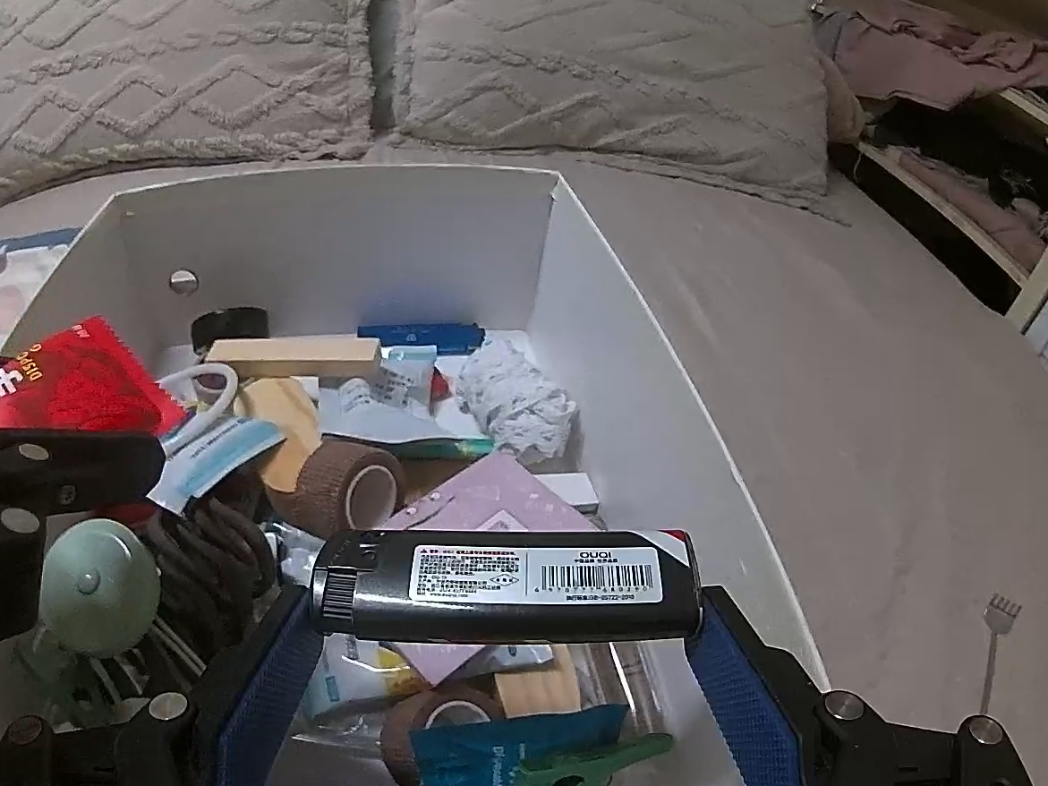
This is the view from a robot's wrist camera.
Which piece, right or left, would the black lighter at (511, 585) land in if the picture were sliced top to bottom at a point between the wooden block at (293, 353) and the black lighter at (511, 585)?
Right.

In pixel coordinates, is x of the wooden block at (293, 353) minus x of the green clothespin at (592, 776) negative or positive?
Negative.

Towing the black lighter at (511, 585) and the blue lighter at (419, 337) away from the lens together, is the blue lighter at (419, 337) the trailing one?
No.

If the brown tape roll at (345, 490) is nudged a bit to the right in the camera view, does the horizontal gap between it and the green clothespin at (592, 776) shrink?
Yes.

